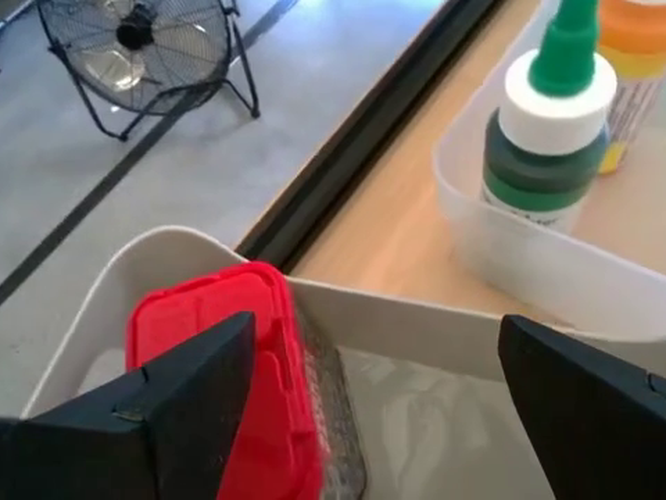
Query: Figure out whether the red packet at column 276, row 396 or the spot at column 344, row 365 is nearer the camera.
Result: The red packet at column 276, row 396.
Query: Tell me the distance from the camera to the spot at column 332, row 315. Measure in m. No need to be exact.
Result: Around 0.16 m.
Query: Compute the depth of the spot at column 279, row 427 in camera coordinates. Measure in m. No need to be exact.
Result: Around 0.10 m.
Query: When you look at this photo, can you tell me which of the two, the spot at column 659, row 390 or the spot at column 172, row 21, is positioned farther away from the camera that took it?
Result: The spot at column 172, row 21.
